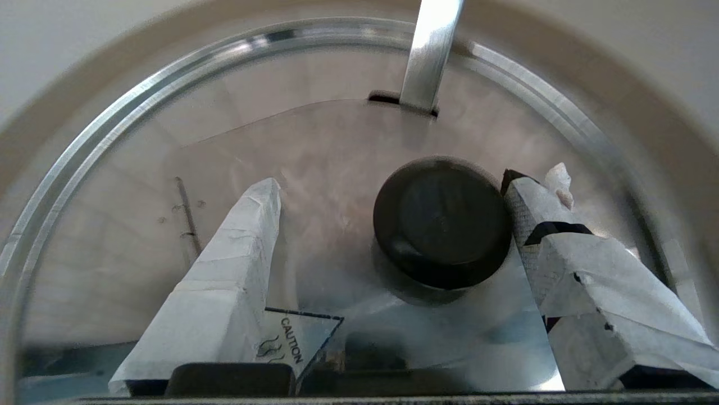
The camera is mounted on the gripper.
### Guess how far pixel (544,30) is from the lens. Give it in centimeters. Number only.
17.5

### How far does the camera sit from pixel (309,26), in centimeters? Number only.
14.8

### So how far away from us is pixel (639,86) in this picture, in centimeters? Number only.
16.3

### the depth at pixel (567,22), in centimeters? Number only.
17.6

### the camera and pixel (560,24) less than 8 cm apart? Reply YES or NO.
NO.

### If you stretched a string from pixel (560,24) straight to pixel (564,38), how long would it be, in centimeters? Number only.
0.8

